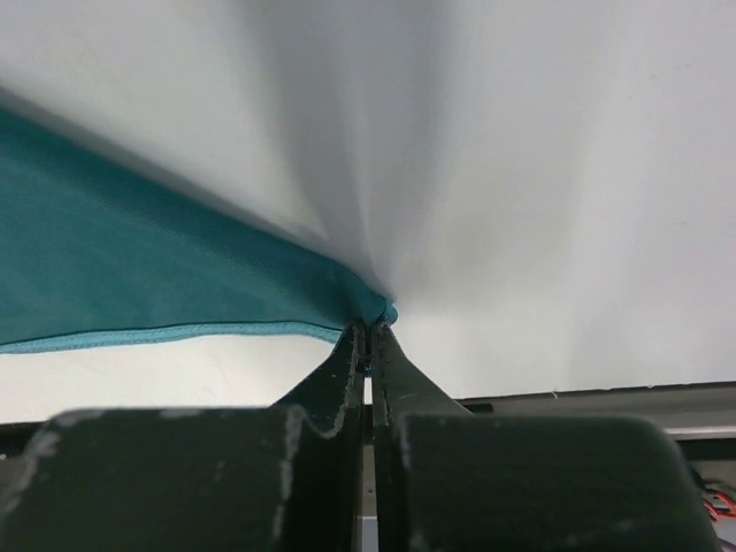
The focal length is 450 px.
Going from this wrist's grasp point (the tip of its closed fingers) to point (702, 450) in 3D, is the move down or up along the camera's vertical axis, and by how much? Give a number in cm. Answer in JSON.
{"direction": "down", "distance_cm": 7.0}

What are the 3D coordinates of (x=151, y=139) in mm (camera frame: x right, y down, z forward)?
(-60, -37, 122)

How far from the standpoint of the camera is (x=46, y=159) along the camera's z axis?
0.397 ft

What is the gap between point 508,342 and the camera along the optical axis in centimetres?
17.9

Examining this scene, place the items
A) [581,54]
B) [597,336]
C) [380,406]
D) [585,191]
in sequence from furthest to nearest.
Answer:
[597,336], [585,191], [581,54], [380,406]

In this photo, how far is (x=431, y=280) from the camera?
156 millimetres

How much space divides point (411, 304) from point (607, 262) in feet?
0.22

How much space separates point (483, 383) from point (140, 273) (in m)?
0.15

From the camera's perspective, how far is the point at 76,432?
1.31 inches

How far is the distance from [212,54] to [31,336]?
14.6 cm

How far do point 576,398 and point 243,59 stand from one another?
0.19 meters

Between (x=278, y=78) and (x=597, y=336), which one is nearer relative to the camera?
(x=278, y=78)

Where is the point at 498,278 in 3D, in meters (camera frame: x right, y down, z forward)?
(0.044, 0.001, 0.155)

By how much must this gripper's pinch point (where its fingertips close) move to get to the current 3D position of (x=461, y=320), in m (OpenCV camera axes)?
(0.036, 0.001, 0.021)

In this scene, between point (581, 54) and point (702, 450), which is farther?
point (702, 450)

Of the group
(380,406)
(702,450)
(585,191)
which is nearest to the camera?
(380,406)

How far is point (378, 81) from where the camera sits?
0.357 feet

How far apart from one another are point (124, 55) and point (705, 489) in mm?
329

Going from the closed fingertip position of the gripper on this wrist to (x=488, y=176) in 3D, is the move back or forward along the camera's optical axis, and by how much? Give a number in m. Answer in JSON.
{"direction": "back", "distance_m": 0.023}

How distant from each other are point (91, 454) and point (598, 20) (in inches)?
4.64

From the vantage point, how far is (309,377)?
0.316ft

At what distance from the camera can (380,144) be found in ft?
0.40

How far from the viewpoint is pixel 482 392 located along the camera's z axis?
8.13 inches

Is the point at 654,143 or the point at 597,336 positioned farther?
the point at 597,336

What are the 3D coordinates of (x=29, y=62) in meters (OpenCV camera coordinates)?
(-0.083, -0.052, 0.109)

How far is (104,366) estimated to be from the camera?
20.5 centimetres

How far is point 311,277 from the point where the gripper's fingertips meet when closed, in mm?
25
